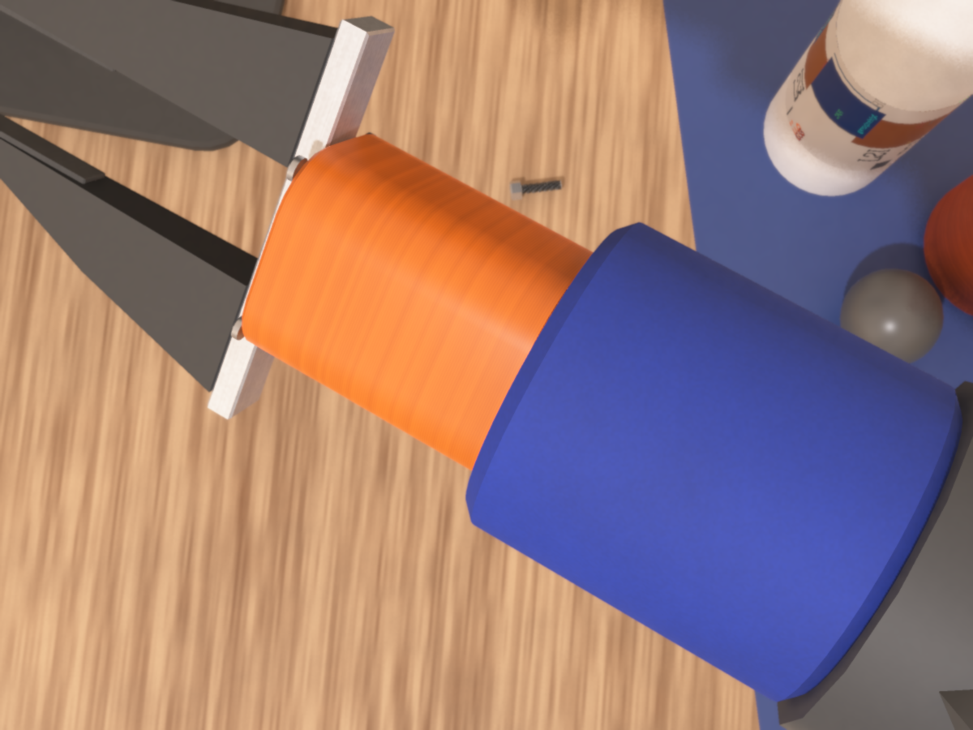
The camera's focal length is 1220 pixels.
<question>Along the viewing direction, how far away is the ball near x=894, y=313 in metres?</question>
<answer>The distance from the camera to the ball near x=894, y=313 is 0.509 m.</answer>
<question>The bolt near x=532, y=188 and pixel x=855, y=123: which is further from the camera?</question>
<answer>Of the pair the bolt near x=532, y=188 and pixel x=855, y=123, the one farther out is the bolt near x=532, y=188.</answer>
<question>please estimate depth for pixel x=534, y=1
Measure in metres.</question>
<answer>The range from the camera to pixel x=534, y=1 is 0.570 m.</answer>
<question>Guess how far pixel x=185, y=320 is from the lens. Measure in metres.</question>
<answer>The range from the camera to pixel x=185, y=320 is 0.246 m.</answer>
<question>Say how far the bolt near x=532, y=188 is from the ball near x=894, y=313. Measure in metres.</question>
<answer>distance from the bolt near x=532, y=188 to the ball near x=894, y=313 is roughly 0.167 m</answer>
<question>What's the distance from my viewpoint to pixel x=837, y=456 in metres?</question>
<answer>The range from the camera to pixel x=837, y=456 is 0.190 m.</answer>
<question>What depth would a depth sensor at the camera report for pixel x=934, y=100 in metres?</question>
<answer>The depth of pixel x=934, y=100 is 0.433 m.</answer>
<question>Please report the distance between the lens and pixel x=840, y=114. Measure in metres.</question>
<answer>The depth of pixel x=840, y=114 is 0.473 m.</answer>
